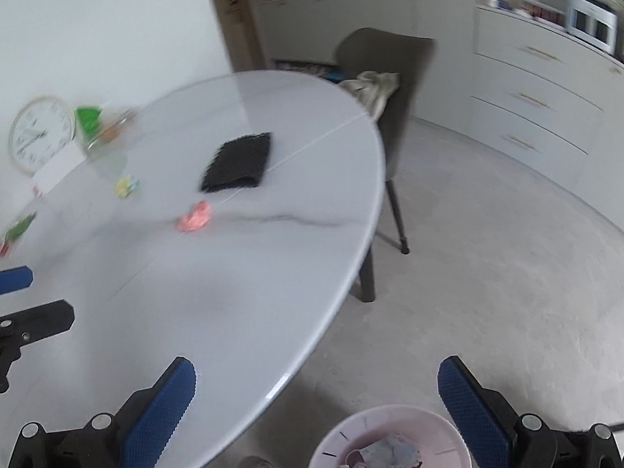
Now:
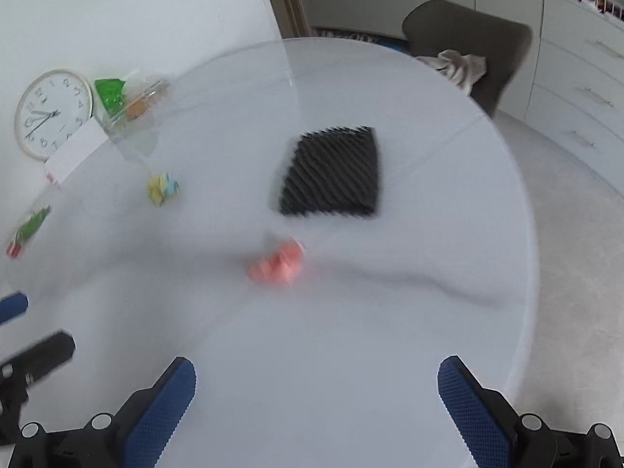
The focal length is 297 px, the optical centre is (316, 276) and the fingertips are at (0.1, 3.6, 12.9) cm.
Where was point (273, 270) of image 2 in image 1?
[189, 220]
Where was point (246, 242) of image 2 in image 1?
[178, 211]
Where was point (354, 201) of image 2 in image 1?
[246, 175]
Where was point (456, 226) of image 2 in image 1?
[317, 184]
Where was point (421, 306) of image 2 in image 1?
[282, 231]
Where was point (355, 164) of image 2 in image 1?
[253, 155]
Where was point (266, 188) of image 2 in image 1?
[197, 179]
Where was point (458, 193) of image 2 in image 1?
[324, 165]
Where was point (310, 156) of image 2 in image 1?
[225, 154]
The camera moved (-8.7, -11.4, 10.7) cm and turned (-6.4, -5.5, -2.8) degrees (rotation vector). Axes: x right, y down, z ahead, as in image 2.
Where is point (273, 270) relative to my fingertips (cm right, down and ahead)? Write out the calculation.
Match in image 1: (189, 220)
Lens distortion: too large to triangulate
Depth by eye ≈ 24.6 cm
Right of the camera = (x − centre x) × depth / focal length = (273 − 316) × 24.6 / 297 = -3.6 cm
Down from the camera = (y − centre y) × depth / focal length = (270 − 276) × 24.6 / 297 = -0.5 cm
From the fingertips = (right, down, depth) − fingertips = (-3.6, -0.5, 24.6) − (0.1, 3.6, 12.9) = (-3.7, -4.1, 11.7) cm
Between the fingers? no
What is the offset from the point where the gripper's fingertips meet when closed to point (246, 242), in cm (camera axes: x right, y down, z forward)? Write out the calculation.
Match in image 1: (178, 211)
Lens distortion: too large to triangulate
Depth by eye ≈ 29.1 cm
Right of the camera ≈ -7.0 cm
Down from the camera ≈ -3.4 cm
From the fingertips = (right, down, depth) − fingertips = (-7.0, -3.4, 29.1) − (0.1, 3.6, 12.9) = (-7.1, -7.0, 16.2) cm
Between the fingers? no
